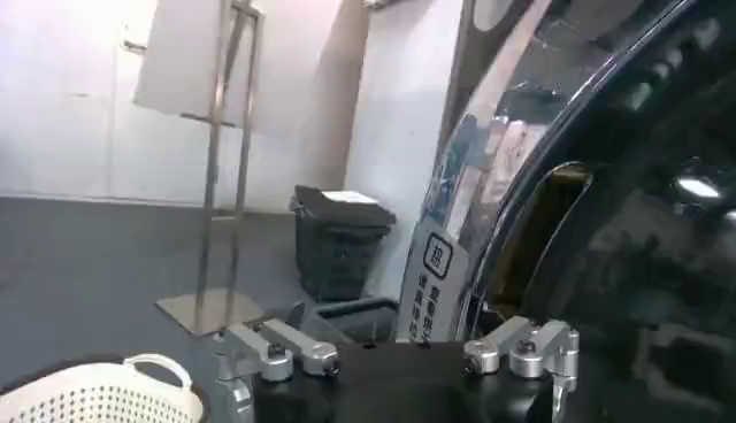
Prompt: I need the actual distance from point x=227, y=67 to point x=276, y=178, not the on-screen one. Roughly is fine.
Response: 7 ft.

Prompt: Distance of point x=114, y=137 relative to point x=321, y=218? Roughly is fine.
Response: 7 ft.

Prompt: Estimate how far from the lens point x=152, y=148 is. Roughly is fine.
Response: 10 ft.

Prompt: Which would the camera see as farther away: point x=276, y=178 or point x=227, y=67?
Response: Point x=276, y=178.

